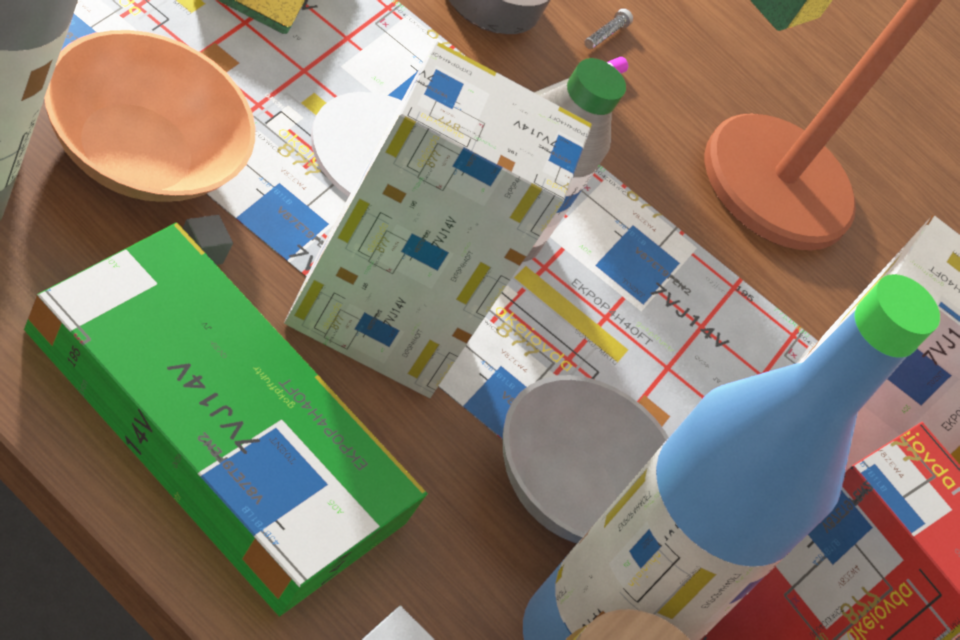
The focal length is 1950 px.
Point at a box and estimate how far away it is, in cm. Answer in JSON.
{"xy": [224, 415], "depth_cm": 96.4}
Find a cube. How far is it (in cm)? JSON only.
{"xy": [210, 236], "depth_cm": 104.5}
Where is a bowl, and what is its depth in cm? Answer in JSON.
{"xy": [149, 115], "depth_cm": 110.0}
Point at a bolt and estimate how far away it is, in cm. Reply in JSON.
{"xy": [610, 28], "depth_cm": 130.7}
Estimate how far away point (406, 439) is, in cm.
104.3
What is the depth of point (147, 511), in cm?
95.2
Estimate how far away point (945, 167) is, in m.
1.38
